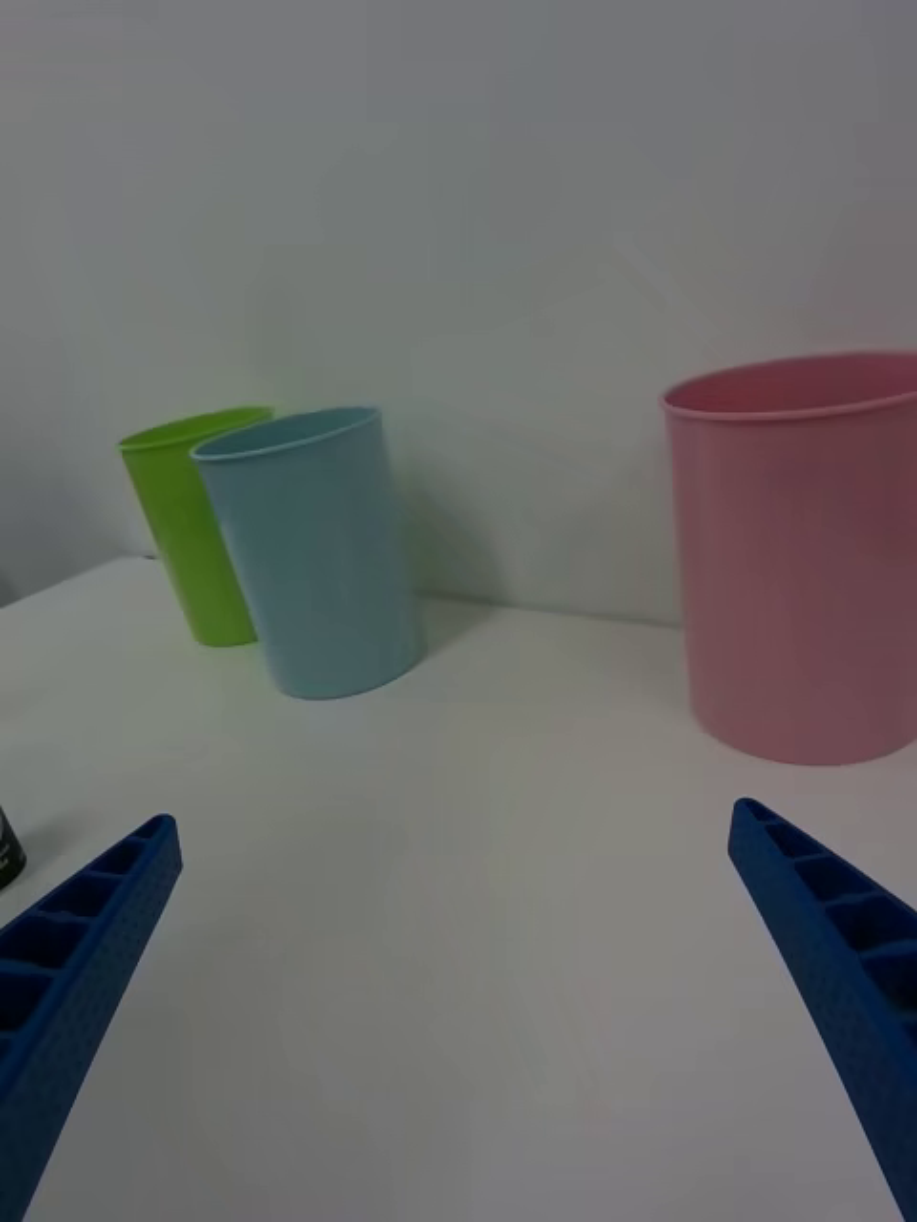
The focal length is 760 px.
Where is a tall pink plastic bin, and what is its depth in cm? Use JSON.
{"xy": [797, 520], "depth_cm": 37.1}
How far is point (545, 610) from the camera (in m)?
0.700
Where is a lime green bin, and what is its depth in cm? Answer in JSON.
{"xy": [172, 499], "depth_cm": 69.7}
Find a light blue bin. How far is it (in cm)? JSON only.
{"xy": [314, 537], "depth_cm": 55.9}
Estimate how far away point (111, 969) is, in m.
0.119
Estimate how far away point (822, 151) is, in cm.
40.7
